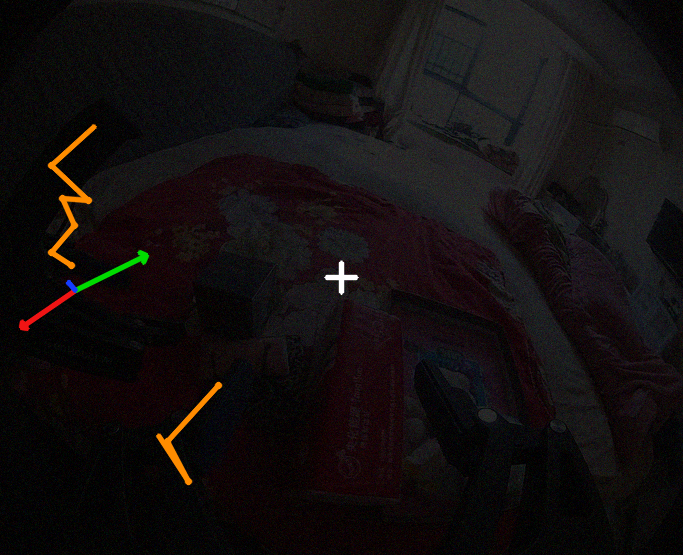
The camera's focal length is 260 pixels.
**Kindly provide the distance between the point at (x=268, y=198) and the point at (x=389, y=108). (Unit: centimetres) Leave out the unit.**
233.2

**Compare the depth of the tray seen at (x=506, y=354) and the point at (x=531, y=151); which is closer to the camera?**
tray seen at (x=506, y=354)

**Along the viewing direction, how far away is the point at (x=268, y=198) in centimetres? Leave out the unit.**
56.1

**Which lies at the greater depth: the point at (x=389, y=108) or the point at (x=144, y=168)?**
point at (x=389, y=108)

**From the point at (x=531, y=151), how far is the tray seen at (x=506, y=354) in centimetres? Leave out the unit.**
301.9

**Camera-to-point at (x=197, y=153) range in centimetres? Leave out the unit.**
66.8

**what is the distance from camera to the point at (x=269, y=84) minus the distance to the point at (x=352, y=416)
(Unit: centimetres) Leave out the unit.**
96.2

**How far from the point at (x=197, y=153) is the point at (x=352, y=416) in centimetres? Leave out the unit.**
85.3

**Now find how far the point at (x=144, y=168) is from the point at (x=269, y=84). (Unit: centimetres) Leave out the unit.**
106.7

